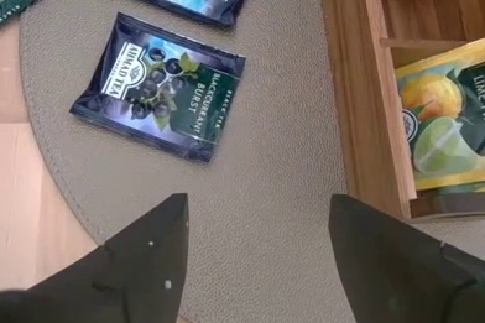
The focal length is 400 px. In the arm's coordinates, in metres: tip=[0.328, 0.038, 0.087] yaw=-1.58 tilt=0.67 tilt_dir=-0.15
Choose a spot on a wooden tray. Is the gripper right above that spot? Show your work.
Wooden tray: at (335, 66)
Spot straight below the gripper: (227, 236)
Gap right in the image: about 0.062 m
Gap up in the image: about 0.097 m
Image right, in the arm's axes = (cos(yaw), sin(yaw)) = (cos(-1.58), sin(-1.58)) = (-0.009, -1.000)
Image up, in the arm's axes = (-sin(yaw), cos(yaw)) = (1.000, -0.009)
Move = gap right * image right + gap up * image up = 0.062 * (-0.009, -1.000) + 0.097 * (1.000, -0.009) = (0.096, -0.063) m
Goal = tip + move = (0.328, 0.038) + (0.096, -0.063) = (0.424, -0.025) m
Distance to move = sqrt(0.096^2 + (-0.063)^2) = 0.115 m
Lined up (within 0.02 m)? 0.115 >= 0.02, so no
